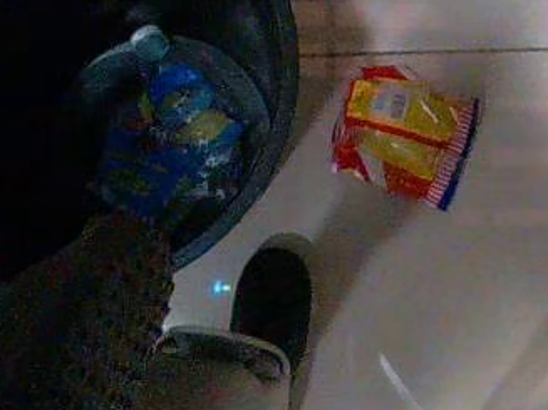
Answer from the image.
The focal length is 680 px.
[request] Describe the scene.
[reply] A dark round bin stands on a pale, shiny tiled floor with blue plastic packaging inside it. A red and yellow wrapper lies on the floor to the right of the bin. Part of a gripper shows at the bottom of the dim, grainy photo.
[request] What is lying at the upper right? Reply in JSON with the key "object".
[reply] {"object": "plastic wrapper"}
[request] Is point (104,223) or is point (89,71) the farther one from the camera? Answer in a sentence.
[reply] Of point (104,223) and point (89,71), the more remote from the camera is point (89,71).
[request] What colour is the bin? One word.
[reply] Black
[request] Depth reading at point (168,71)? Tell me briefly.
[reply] The image puts point (168,71) at a depth of 571 mm.
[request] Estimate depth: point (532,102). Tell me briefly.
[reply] Along the camera's viewing axis, point (532,102) is 605 mm out.
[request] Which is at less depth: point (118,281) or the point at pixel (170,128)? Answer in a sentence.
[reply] From the camera's viewpoint, the closer of point (118,281) and the point at pixel (170,128) is point (118,281).
